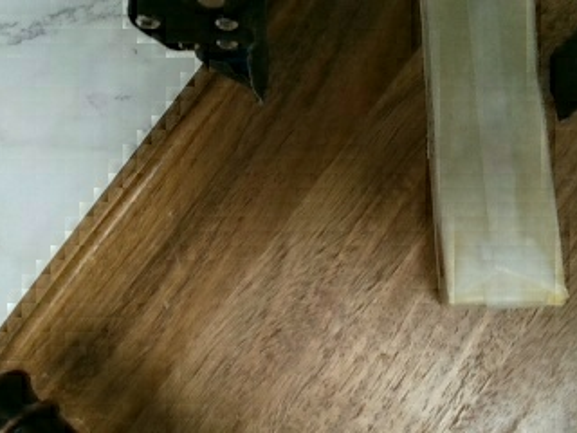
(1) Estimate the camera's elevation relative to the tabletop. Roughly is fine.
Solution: 0.19 m.
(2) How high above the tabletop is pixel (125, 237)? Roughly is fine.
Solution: 0.00 m.
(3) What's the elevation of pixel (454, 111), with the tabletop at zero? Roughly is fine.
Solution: 0.02 m.
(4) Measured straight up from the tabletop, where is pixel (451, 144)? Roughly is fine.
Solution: 0.02 m.
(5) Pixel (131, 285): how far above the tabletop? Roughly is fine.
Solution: 0.00 m.
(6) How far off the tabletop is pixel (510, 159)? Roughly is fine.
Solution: 0.02 m.
